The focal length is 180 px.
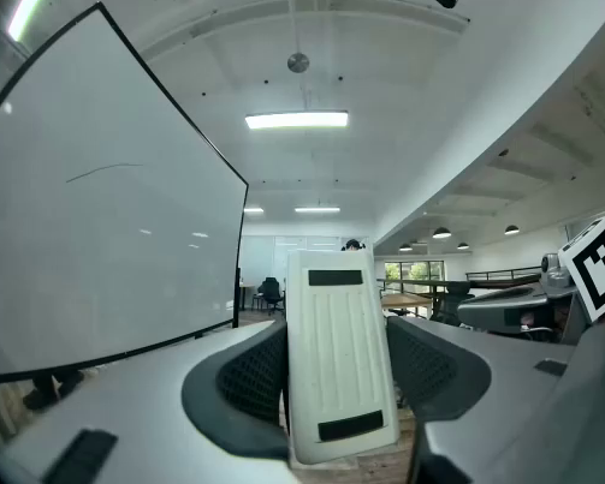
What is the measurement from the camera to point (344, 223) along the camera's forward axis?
243.26 inches

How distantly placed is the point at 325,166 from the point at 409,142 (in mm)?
2093

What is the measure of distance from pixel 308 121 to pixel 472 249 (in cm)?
623.1

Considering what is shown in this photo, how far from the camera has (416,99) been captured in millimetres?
2081

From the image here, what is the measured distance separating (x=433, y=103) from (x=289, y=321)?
3.570 metres

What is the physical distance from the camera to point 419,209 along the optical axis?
286.3 centimetres

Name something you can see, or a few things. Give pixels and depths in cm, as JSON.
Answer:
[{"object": "white eraser", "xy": [334, 350], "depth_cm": 8.5}]

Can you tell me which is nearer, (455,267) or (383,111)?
(383,111)

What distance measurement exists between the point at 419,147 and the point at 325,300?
12.276ft

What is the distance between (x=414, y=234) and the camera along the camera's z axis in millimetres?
5142

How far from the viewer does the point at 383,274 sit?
5.322 metres

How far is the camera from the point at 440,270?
4725mm

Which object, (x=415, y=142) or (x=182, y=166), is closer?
(x=182, y=166)

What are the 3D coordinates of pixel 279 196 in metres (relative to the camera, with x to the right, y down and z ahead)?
(-0.831, -1.616, 6.356)

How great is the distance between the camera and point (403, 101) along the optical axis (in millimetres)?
2205

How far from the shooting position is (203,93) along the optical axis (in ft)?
7.536

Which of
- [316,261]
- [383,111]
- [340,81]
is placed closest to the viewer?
[316,261]

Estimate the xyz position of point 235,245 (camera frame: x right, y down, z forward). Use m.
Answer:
(-0.452, 0.026, 1.207)
